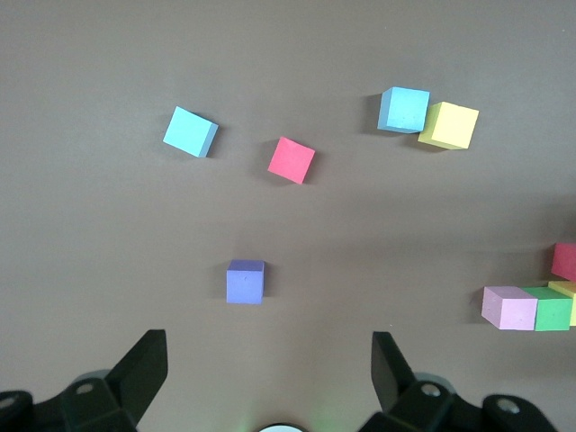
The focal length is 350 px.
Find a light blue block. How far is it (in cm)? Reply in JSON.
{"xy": [191, 132], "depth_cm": 54.7}
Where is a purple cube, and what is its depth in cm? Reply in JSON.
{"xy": [508, 306], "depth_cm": 60.5}
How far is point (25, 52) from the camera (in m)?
0.577
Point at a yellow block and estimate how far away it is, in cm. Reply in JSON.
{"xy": [448, 126], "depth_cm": 55.1}
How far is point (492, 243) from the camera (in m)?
0.651
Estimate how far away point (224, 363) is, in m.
0.684
